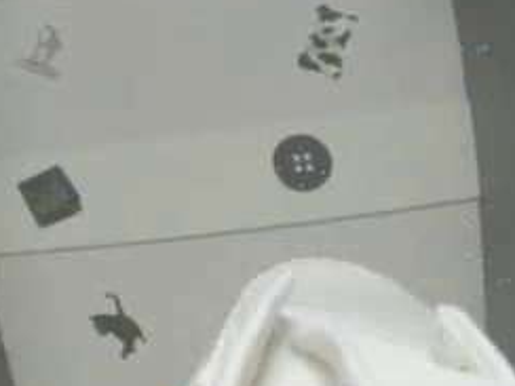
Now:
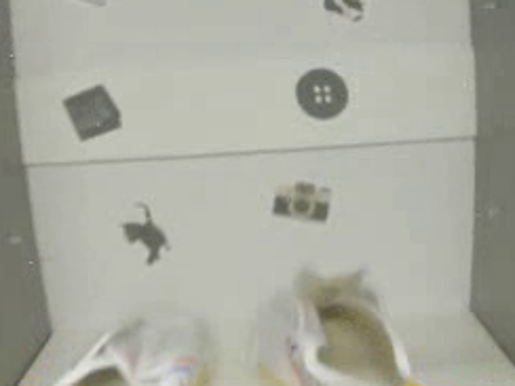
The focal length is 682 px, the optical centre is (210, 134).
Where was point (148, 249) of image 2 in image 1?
[122, 342]
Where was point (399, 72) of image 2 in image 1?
[388, 132]
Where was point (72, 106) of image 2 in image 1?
[28, 190]
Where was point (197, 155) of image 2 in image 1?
[169, 237]
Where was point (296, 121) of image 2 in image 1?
[276, 194]
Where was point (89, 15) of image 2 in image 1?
[41, 89]
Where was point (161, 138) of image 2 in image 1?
[127, 221]
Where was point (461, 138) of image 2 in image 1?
[465, 201]
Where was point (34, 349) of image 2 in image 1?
out of view
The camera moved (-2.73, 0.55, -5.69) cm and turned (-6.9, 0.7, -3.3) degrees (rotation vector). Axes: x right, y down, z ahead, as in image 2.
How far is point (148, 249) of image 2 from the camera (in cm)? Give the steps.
Same point in image 1: (122, 342)
Lens distortion: too large to triangulate
Depth by eye ≈ 52.6 cm
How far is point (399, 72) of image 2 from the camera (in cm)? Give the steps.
Same point in image 1: (388, 132)
Lens distortion: too large to triangulate
Depth by eye ≈ 49.1 cm
